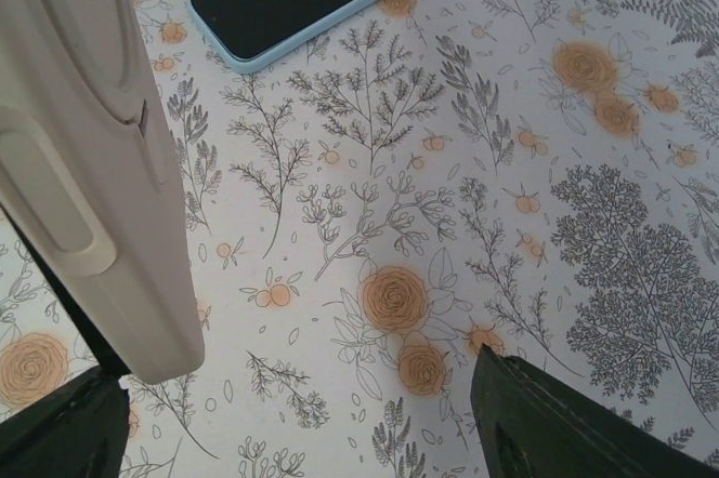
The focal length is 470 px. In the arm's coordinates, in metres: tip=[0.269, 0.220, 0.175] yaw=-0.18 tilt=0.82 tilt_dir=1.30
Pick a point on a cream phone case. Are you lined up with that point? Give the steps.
Cream phone case: pixel (10, 31)
Going straight down, the gripper lands at: (284, 397)
Error right in the image ≈ -0.040 m
Error up in the image ≈ 0.036 m
Image right, in the arm's axes = (cos(yaw), sin(yaw)) = (cos(-0.18), sin(-0.18)) = (0.984, -0.179)
Image up, in the arm's axes = (-sin(yaw), cos(yaw)) = (0.179, 0.984)
Move = error right × image right + error up × image up = -0.040 × (0.984, -0.179) + 0.036 × (0.179, 0.984) = (-0.033, 0.043) m
Goal = tip + move = (0.269, 0.220) + (-0.033, 0.043) = (0.236, 0.263) m
Distance to move = √((-0.033)² + 0.043²) = 0.054 m
Lined up (within 0.02 m)? 0.054 ≥ 0.02, so no
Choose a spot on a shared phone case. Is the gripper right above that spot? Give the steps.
Shared phone case: pixel (246, 66)
Going straight down, the gripper lands at: (284, 397)
Error right in the image ≈ -0.029 m
Error up in the image ≈ 0.204 m
Image right, in the arm's axes = (cos(yaw), sin(yaw)) = (cos(-0.18), sin(-0.18)) = (0.984, -0.179)
Image up, in the arm's axes = (-sin(yaw), cos(yaw)) = (0.179, 0.984)
Move = error right × image right + error up × image up = -0.029 × (0.984, -0.179) + 0.204 × (0.179, 0.984) = (0.008, 0.206) m
Goal = tip + move = (0.269, 0.220) + (0.008, 0.206) = (0.277, 0.426) m
Distance to move = √(0.008² + 0.206²) = 0.206 m
Lined up (within 0.02 m)? 0.206 ≥ 0.02, so no
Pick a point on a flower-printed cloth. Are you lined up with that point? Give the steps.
Flower-printed cloth: pixel (472, 180)
Going straight down, the gripper lands at: (284, 397)
Error right in the image ≈ 0.117 m
Error up in the image ≈ 0.130 m
Image right, in the arm's axes = (cos(yaw), sin(yaw)) = (cos(-0.18), sin(-0.18)) = (0.984, -0.179)
Image up, in the arm's axes = (-sin(yaw), cos(yaw)) = (0.179, 0.984)
Move = error right × image right + error up × image up = 0.117 × (0.984, -0.179) + 0.130 × (0.179, 0.984) = (0.138, 0.107) m
Goal = tip + move = (0.269, 0.220) + (0.138, 0.107) = (0.407, 0.327) m
Distance to move = √(0.138² + 0.107²) = 0.175 m
Lined up (within 0.02 m)? 0.175 ≥ 0.02, so no
